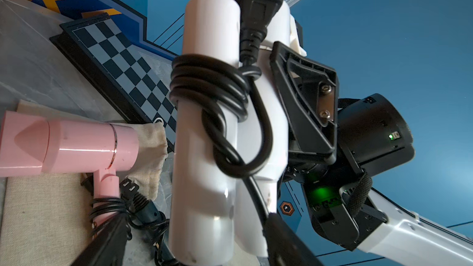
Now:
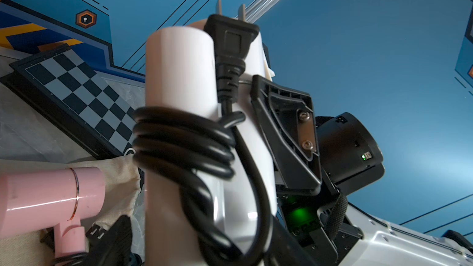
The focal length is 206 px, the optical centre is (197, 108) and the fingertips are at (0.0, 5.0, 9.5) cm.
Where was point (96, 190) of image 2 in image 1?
[130, 146]
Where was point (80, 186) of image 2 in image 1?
[118, 140]
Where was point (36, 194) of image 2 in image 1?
[83, 140]
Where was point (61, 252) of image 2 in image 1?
[99, 194]
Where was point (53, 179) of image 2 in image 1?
[96, 129]
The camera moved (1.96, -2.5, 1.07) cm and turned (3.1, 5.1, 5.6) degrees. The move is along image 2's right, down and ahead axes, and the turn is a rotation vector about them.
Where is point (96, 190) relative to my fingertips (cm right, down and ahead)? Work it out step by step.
Same point in image 1: (130, 146)
Lens distortion: small, but non-square pixels can throw off triangulation
Estimated depth ≈ 28.4 cm
Right of the camera ≈ -13.9 cm
Down from the camera ≈ 10.6 cm
Offset = (right, down, depth) − fingertips = (-13.9, 10.6, 28.4) − (0.0, 5.0, 9.5) = (-13.9, 5.6, 18.9) cm
Would closing now pinch that exact spot? no
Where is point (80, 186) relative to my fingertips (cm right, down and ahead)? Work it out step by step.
Same point in image 1: (118, 140)
Lens distortion: small, but non-square pixels can throw off triangulation
Estimated depth ≈ 27.0 cm
Right of the camera ≈ -15.3 cm
Down from the camera ≈ 9.6 cm
Offset = (right, down, depth) − fingertips = (-15.3, 9.6, 27.0) − (0.0, 5.0, 9.5) = (-15.3, 4.6, 17.5) cm
Would closing now pinch that exact spot? no
